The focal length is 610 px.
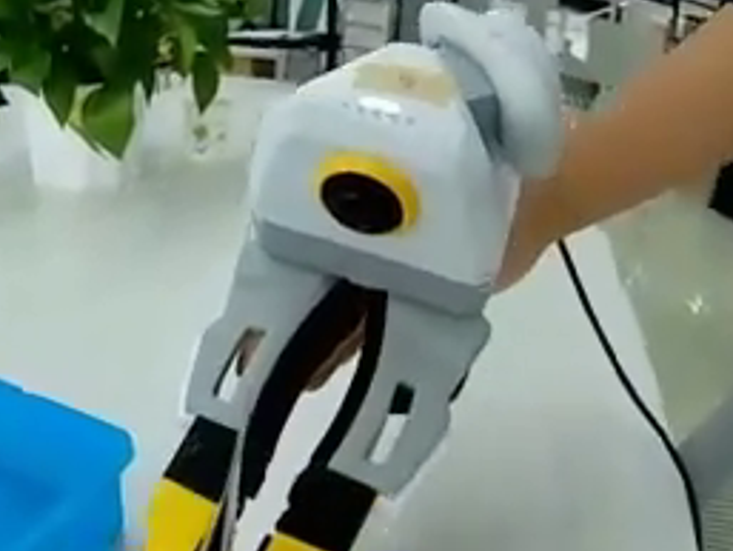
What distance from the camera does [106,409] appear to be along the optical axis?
306 millimetres

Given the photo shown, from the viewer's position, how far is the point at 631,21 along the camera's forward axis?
5.25 metres

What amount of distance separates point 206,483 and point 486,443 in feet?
0.71

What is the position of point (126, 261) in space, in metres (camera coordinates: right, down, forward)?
(-0.202, -0.013, 0.482)

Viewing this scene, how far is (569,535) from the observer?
0.908 feet

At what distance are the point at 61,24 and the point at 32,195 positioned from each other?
21.2cm

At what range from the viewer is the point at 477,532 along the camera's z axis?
10.72 inches

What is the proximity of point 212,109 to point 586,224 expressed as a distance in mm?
605

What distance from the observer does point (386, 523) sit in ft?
0.88

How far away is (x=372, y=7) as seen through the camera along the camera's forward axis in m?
5.47

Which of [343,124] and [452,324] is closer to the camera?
[343,124]

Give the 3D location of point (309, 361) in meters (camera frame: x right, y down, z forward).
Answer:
(-0.018, 0.027, 0.192)

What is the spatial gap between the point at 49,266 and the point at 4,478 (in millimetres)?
256

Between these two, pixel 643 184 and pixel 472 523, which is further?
pixel 472 523

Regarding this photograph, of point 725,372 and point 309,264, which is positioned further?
point 725,372

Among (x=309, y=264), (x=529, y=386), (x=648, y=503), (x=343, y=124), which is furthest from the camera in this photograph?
(x=529, y=386)

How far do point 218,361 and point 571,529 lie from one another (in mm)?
213

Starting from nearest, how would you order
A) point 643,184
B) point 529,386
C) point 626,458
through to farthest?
point 643,184 < point 626,458 < point 529,386

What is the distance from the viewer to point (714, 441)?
0.34m

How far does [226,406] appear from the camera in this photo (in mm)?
171

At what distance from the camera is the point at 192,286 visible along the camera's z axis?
0.45 metres

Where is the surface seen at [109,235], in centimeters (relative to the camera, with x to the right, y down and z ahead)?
(-23.8, -3.9, 52.6)

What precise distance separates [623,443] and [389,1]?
5.76m
